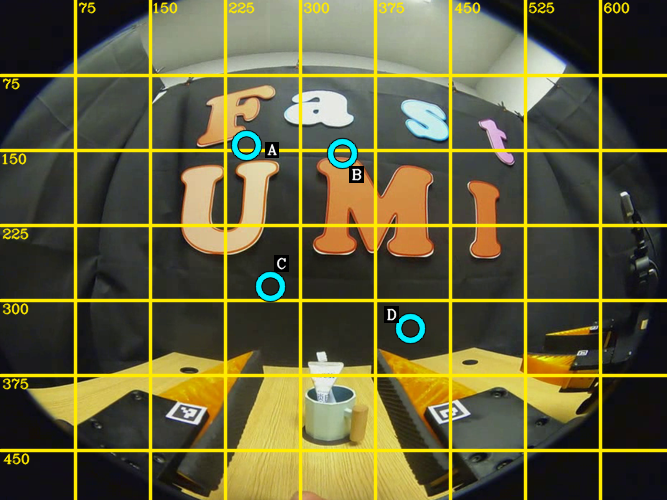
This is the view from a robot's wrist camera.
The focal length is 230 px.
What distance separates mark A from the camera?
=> About 64.8 cm
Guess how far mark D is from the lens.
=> About 68.9 cm
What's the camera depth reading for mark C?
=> About 63.2 cm
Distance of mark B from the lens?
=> About 68.4 cm
